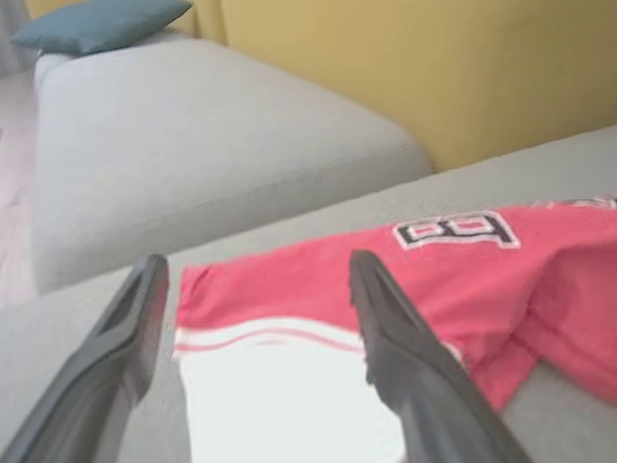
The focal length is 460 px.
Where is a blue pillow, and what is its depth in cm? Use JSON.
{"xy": [101, 24], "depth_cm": 146.6}
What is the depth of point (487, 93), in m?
0.611
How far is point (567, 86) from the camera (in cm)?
61.5
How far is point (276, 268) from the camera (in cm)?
28.9
